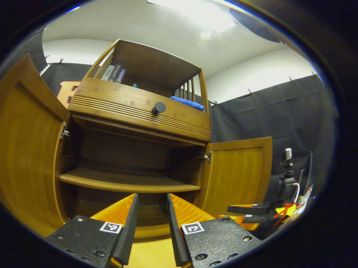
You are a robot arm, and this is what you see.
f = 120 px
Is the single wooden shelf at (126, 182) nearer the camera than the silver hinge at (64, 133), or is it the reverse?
The silver hinge.

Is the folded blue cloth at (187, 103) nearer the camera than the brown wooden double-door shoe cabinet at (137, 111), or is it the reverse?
The brown wooden double-door shoe cabinet.

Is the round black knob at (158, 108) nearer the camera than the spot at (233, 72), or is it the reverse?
The round black knob at (158, 108).

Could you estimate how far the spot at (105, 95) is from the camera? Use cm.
31.0 centimeters.

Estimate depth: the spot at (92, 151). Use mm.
517 millimeters.

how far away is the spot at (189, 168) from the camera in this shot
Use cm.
58.9 centimeters.

